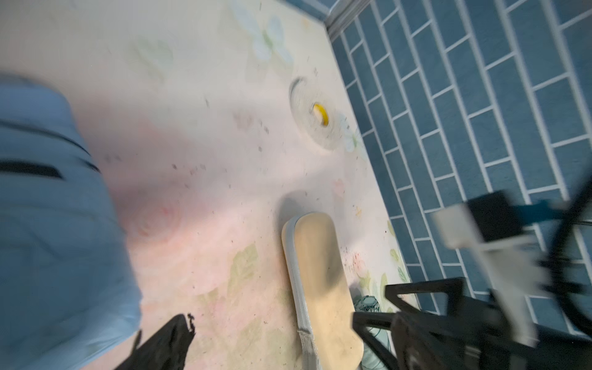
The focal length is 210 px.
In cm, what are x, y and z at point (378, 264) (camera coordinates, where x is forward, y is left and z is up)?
(39.2, -16.9, -11.7)

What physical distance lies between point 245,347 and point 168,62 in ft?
0.878

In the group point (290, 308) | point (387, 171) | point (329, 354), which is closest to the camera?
point (329, 354)

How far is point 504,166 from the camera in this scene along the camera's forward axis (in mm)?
375

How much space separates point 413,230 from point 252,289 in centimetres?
44.7

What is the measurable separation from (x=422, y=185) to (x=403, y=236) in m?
0.129

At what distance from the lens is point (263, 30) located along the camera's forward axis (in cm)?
30.7

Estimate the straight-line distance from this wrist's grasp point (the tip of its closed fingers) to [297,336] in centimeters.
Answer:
17.2

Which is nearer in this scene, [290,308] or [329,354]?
[329,354]

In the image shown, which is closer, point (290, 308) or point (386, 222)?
point (290, 308)

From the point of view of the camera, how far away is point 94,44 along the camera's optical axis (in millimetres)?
166

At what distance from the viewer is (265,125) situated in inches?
10.67

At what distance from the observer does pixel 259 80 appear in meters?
0.279

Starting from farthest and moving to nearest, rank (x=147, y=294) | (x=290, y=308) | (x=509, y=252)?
1. (x=290, y=308)
2. (x=147, y=294)
3. (x=509, y=252)

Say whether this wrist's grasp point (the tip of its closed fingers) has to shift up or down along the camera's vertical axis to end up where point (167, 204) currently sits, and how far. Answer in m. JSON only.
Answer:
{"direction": "up", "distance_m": 0.045}

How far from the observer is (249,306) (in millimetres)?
207

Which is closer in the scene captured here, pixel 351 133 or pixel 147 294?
pixel 147 294

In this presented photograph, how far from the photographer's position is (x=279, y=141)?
0.282 meters

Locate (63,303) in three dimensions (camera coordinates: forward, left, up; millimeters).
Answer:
(101, 110, -48)

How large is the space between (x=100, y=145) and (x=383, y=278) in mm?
435

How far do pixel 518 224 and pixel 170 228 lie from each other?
24.2cm

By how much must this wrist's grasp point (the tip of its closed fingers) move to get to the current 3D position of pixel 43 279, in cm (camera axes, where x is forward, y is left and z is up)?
(0.4, 11.8, 1.5)

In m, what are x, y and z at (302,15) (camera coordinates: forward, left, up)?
(0.398, -0.026, 0.328)

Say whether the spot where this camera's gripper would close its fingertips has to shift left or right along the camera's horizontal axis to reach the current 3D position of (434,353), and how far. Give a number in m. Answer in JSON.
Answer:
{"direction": "right", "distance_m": 0.047}

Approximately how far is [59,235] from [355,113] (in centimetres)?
55.4

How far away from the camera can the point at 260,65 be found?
288 mm

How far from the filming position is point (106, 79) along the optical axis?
0.166 metres
